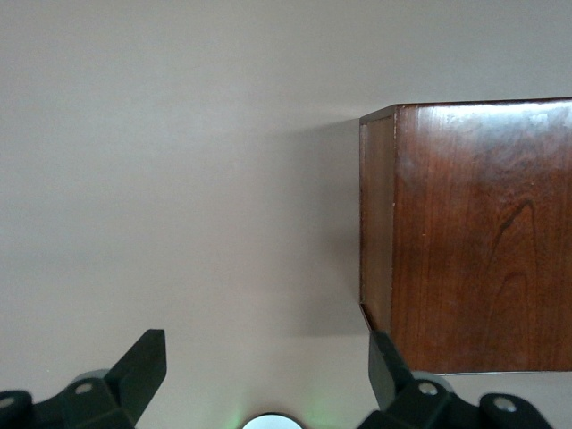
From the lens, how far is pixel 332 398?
0.71 m

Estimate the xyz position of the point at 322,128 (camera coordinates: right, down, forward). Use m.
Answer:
(0.057, -0.155, 0.595)

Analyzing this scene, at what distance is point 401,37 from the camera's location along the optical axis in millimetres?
563

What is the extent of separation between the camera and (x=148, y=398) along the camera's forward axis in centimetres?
13.2

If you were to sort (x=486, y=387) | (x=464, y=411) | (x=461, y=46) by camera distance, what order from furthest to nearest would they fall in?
(x=486, y=387) → (x=461, y=46) → (x=464, y=411)

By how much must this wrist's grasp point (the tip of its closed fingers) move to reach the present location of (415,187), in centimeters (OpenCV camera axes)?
(15.7, -9.8, 23.7)

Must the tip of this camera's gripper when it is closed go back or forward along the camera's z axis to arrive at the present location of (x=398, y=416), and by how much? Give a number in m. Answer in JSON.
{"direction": "back", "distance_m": 0.079}

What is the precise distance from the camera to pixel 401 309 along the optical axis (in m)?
0.44

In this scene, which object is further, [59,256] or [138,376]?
[59,256]

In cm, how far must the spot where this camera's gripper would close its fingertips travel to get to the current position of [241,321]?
53.4

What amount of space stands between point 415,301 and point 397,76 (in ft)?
1.22

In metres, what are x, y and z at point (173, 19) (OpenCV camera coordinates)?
(-0.188, -0.326, 0.561)

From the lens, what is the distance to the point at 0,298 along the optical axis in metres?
0.67

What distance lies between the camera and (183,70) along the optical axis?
578 mm

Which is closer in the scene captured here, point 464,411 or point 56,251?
point 464,411

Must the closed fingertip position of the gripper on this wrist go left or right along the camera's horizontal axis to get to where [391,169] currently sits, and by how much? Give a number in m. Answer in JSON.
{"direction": "right", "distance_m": 0.132}

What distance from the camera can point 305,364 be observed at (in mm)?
691

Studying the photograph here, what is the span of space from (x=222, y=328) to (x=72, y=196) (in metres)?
0.37

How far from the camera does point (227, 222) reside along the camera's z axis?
63.2 cm

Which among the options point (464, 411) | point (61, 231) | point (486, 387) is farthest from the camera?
point (486, 387)

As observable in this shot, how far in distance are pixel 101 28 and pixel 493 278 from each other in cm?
69.7

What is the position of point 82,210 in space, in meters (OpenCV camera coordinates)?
(-0.378, -0.015, 0.630)

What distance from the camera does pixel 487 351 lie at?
0.45m

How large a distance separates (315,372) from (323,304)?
14.9 cm

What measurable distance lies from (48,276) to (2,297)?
4.13 inches

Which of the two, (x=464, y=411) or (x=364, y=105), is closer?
(x=464, y=411)

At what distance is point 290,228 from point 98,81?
1.359 feet
